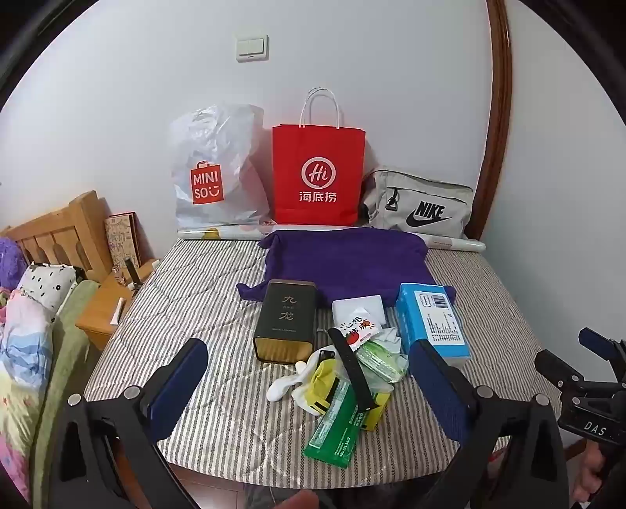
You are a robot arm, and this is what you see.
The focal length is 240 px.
Q1. Now determine: the striped mattress near (204, 313) or the red paper bag near (319, 176), which is farther from the camera?
A1. red paper bag

Q2. Tell me which of the black strap near (354, 371) and the purple towel near (348, 264) is more distant from the lens.
A2. purple towel

Q3. Could you estimate how far the white box near (358, 307) is from the camera? (in m)
A3. 0.371

Q4. Distance of point (195, 457) from the lens? (in m)
A4. 0.206

Q5. Next: the dark tin near (287, 319) or the grey pouch near (418, 206), which is closer to the camera?
A5. dark tin

Q6. From this vantage point, how far off is the white plastic bag near (211, 172)? (in m)
A6. 0.497

Q7. How far away from the viewer does the blue tissue pack near (434, 319) sit? (in m)
A7. 0.329

